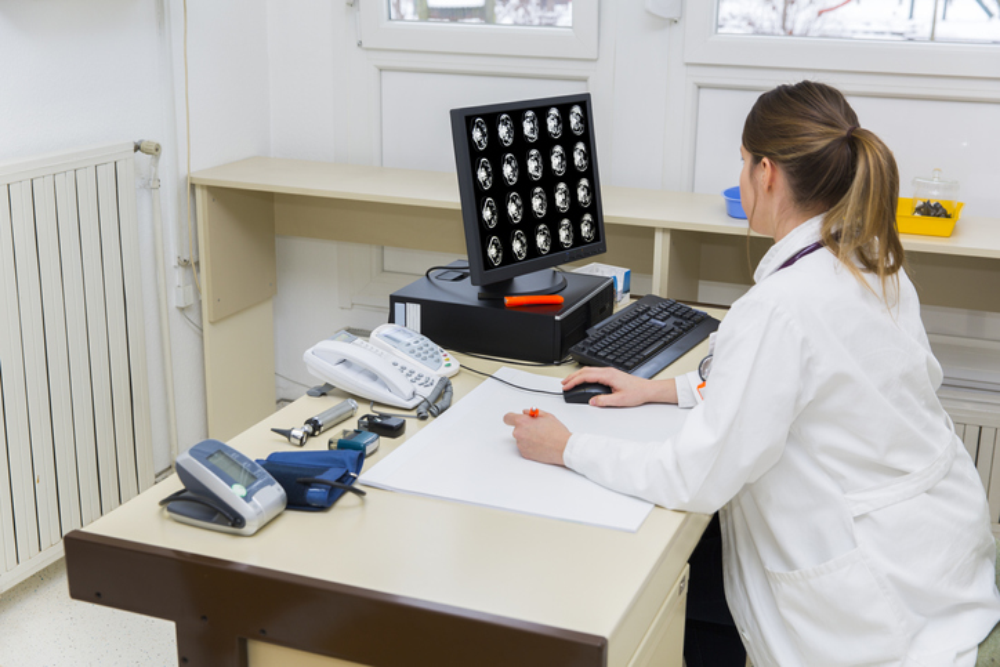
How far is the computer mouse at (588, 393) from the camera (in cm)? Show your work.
Edges: (564, 401), (609, 386)
True size across the line of sight ≈ 7.9 cm
Apparent size = sqrt((609 - 564)^2 + (401 - 386)^2) = 47 px
Focal length ≈ 960 px
Depth = focal length * true size / apparent size = 960 * 7.9 / 47 = 161.4 cm
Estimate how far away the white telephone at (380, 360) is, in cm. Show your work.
Edges: (313, 346), (431, 395)
True size across the line of sight ≈ 21.2 cm
Apparent size = sqrt((431 - 313)^2 + (395 - 346)^2) = 128 px
Depth = focal length * true size / apparent size = 960 * 21.2 / 128 = 159.0 cm
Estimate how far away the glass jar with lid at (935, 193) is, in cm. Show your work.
Edges: (935, 168), (935, 217)
True size across the line of sight ≈ 11.5 cm
Apparent size = 217 - 168 = 49 px
Depth = focal length * true size / apparent size = 960 * 11.5 / 49 = 225.3 cm
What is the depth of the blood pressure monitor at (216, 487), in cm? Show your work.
Edges: (175, 465), (286, 506)
True size across the line of sight ≈ 14.5 cm
Apparent size = sqrt((286 - 175)^2 + (506 - 465)^2) = 118 px
Depth = focal length * true size / apparent size = 960 * 14.5 / 118 = 118.0 cm
